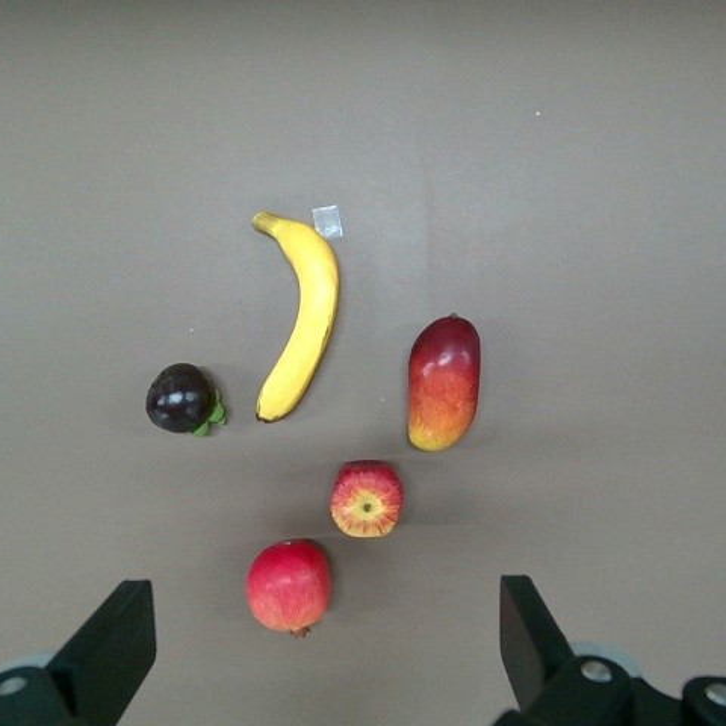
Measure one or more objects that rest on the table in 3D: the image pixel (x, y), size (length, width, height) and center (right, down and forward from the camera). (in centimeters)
- red apple: [288, 583]; [7.6, 7.4, 6.5]; [-6.5, 19.7, 54.2] cm
- yellow banana: [312, 259]; [18.4, 7.7, 3.8]; [-6.0, -4.3, 53.5] cm

